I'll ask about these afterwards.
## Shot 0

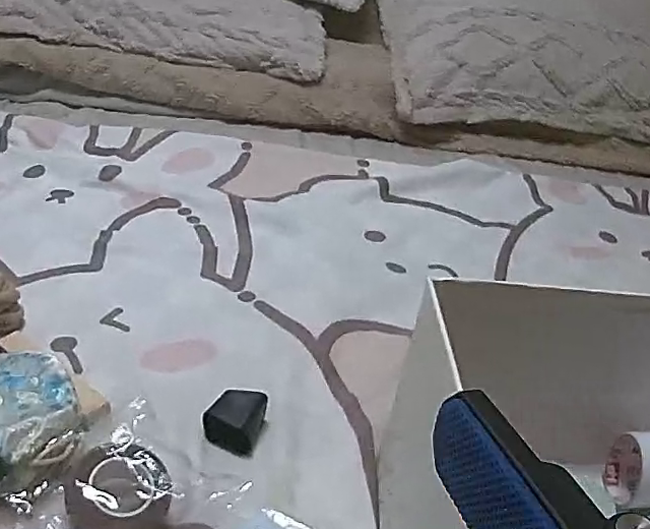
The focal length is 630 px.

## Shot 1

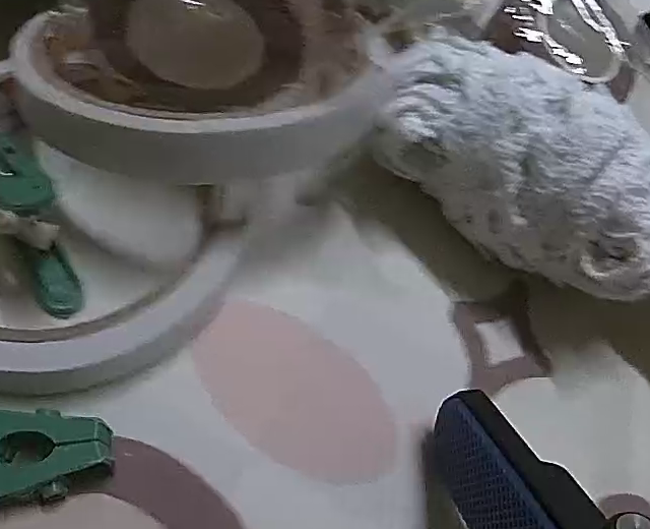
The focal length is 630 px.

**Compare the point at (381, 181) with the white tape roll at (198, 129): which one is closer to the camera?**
the white tape roll at (198, 129)

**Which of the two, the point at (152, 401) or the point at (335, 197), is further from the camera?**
the point at (335, 197)

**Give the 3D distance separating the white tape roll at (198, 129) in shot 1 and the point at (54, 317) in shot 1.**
roughly 49 mm

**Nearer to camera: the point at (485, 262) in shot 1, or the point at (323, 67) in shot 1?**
the point at (323, 67) in shot 1

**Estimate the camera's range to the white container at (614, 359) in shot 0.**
roughly 313 mm

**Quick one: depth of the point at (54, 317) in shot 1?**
roughly 118 mm

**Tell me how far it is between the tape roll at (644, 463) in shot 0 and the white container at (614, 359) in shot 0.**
roughly 60 mm

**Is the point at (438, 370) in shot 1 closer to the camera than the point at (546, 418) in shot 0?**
yes

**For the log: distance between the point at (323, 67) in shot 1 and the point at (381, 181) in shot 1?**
roughly 39 mm

